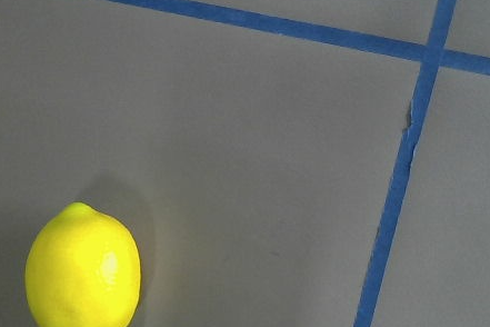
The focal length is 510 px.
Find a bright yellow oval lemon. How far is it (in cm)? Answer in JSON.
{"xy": [83, 266], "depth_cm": 28.6}
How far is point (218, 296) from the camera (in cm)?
33.1
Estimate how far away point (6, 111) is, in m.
0.351
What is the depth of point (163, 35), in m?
0.329
